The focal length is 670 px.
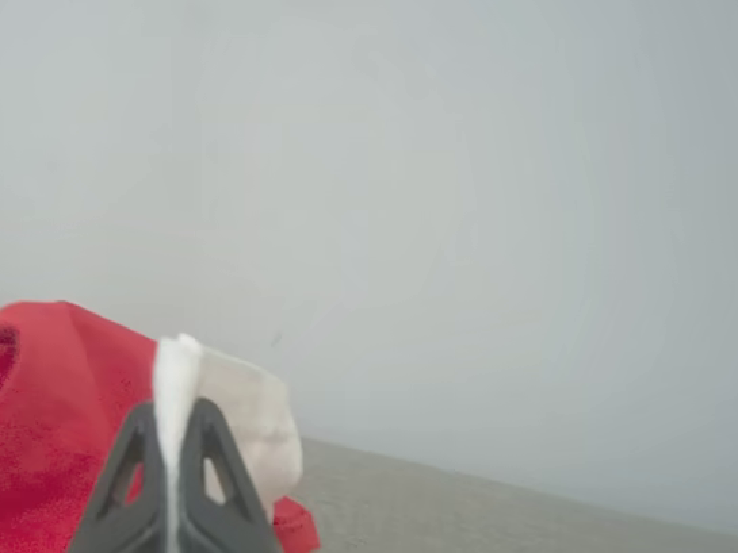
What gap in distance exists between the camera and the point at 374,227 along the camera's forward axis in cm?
52.6

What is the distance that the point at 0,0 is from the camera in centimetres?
51.0

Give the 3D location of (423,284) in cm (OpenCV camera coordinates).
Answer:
(3.9, 0.8, 53.3)

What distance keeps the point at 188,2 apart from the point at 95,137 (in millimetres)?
124

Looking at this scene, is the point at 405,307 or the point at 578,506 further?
the point at 405,307

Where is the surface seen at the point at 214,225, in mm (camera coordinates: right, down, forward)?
(-122, -43, 537)

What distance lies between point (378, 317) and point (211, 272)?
14.0 cm

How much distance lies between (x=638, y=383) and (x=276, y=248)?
0.927 feet

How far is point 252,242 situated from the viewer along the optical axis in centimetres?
53.8

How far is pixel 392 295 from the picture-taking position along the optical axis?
537 mm

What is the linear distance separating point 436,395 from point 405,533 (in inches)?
9.26

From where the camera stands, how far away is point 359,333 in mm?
547

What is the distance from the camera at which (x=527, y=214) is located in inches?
20.22

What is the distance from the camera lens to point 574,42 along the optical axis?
1.596ft

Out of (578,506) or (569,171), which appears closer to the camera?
(578,506)

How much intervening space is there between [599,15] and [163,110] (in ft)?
0.97

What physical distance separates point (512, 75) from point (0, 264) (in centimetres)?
44.1

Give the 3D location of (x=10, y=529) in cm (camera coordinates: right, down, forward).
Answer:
(-8.7, 6.2, 14.3)

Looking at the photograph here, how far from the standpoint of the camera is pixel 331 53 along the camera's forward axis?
1.639 feet

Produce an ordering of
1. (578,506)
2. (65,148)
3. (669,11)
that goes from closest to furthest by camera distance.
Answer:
(578,506), (669,11), (65,148)

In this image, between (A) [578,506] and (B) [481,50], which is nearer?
(A) [578,506]

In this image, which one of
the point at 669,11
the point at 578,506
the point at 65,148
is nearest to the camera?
the point at 578,506

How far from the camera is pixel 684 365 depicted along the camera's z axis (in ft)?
1.73
